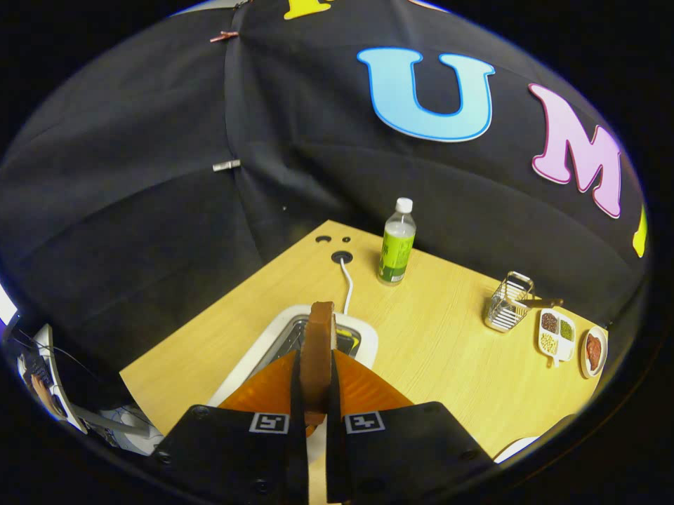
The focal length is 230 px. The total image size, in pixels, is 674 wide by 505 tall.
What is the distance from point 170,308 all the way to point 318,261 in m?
0.60

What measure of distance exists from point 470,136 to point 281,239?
0.84 meters

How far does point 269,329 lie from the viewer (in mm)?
232

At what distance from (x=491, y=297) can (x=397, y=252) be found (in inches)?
11.31

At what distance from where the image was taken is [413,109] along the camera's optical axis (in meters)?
0.44

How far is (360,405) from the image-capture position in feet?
0.25

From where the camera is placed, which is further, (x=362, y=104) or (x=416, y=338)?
(x=362, y=104)

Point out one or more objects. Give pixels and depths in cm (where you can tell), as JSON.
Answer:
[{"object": "toaster", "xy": [283, 340], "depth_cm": 22.3}, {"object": "bottle", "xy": [398, 242], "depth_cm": 45.4}, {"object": "wooden table", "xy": [438, 351], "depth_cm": 35.9}, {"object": "wire basket", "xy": [509, 302]}]

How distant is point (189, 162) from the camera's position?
24.32 inches

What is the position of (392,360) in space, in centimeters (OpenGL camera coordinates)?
(9.9, -21.1, -35.0)

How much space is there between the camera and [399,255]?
0.47 m

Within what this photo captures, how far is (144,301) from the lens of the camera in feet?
1.84

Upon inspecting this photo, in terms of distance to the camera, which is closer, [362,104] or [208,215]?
[362,104]

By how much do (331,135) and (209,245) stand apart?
62.1 cm

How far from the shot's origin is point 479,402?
0.25 metres

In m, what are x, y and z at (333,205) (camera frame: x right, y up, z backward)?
(-0.012, 0.188, -0.795)

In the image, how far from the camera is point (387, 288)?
0.51 m

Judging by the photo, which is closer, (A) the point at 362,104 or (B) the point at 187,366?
(B) the point at 187,366
